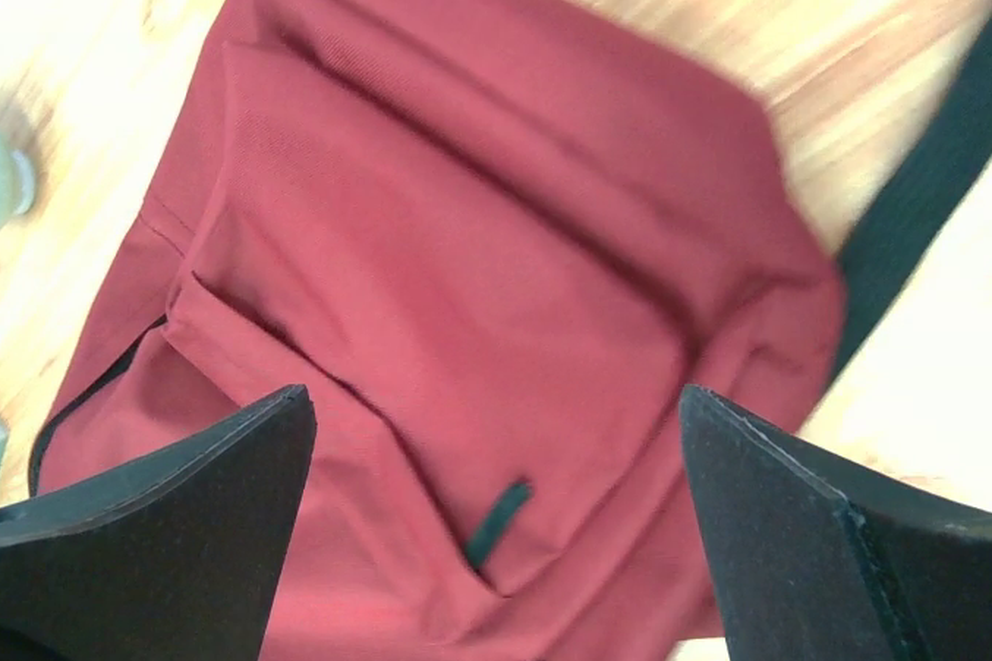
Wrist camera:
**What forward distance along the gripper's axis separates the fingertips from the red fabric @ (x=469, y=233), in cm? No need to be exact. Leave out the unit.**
11

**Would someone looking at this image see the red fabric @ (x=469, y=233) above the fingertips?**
Yes

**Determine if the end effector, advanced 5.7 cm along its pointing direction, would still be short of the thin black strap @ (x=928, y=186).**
Yes

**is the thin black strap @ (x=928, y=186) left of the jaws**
No

